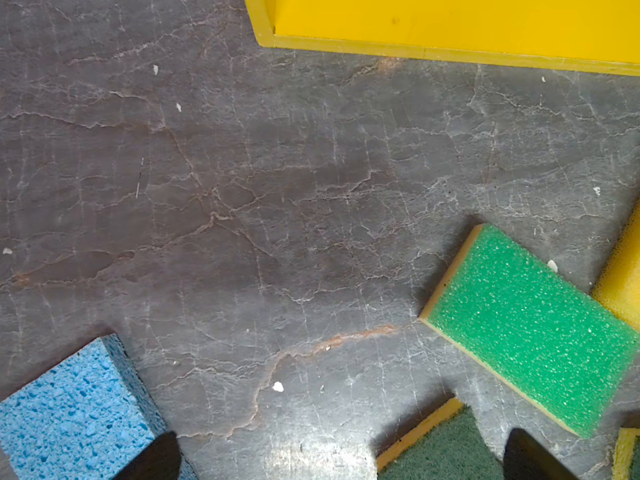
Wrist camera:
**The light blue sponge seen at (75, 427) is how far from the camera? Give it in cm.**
20.6 cm

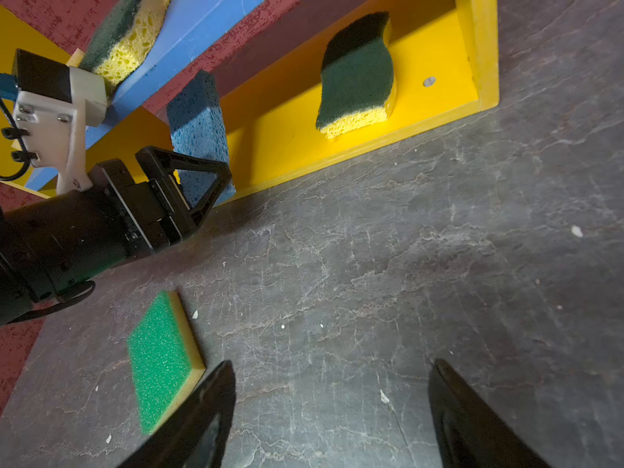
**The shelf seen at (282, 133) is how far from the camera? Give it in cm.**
30.4 cm

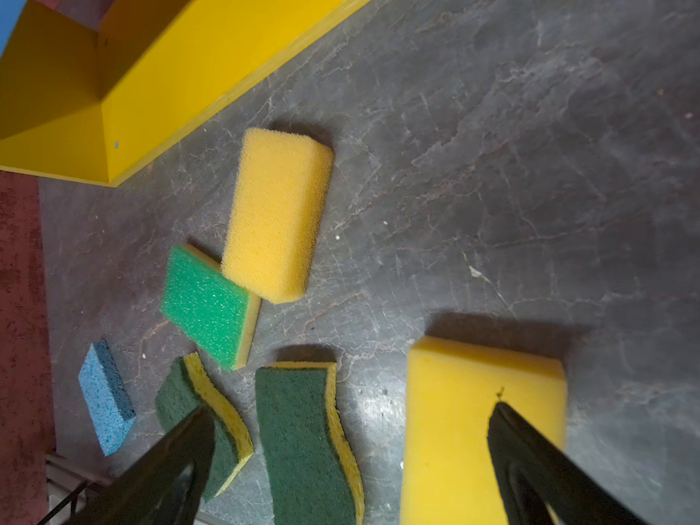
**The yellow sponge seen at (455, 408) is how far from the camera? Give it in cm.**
14.7 cm

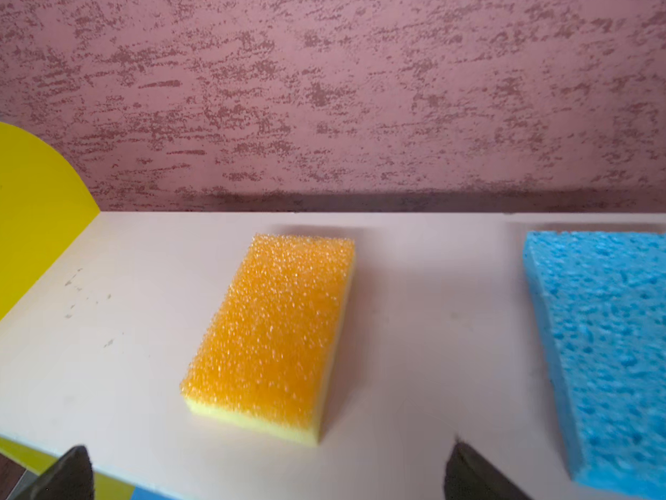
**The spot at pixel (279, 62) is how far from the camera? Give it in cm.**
38.6 cm

